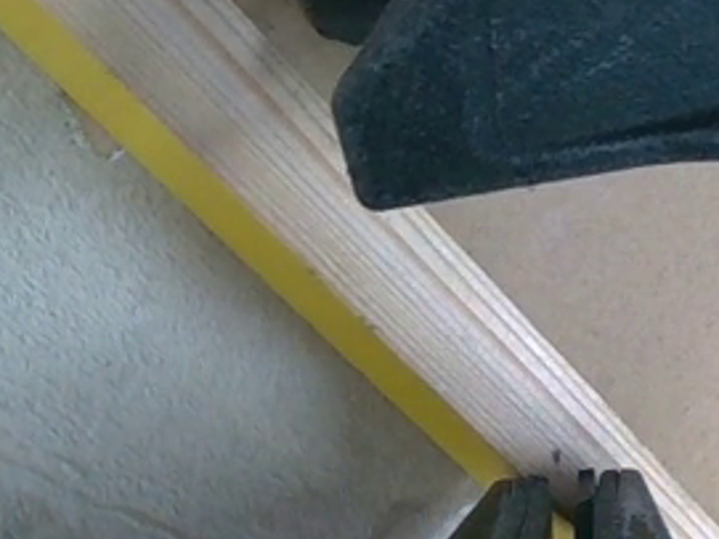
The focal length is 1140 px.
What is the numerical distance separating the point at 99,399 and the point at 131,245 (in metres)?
0.018

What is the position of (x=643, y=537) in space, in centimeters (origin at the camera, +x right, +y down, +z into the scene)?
(2.8, 2.7, 11.1)

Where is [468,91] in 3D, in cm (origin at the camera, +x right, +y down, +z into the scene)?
(1.0, -1.6, 10.1)

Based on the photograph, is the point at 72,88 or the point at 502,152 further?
the point at 72,88

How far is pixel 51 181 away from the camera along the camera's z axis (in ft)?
0.460

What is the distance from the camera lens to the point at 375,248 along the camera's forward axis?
13.5 cm

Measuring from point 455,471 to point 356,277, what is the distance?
0.132 feet

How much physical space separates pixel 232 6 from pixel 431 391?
0.050 m

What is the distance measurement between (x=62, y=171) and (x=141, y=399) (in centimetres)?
2.8

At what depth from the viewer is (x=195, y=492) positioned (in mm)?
147

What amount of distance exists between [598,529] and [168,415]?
0.056 meters

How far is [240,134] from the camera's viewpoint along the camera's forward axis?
0.431 feet

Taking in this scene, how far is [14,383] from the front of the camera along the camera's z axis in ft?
0.457

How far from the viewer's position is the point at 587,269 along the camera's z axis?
159mm

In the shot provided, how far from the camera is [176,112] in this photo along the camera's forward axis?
0.130m

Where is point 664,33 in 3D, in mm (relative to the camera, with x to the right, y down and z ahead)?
(27, -21, 99)

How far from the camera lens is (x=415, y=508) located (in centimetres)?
15.9

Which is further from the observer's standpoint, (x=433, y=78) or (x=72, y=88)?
(x=72, y=88)

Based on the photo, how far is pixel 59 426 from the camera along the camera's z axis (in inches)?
5.56
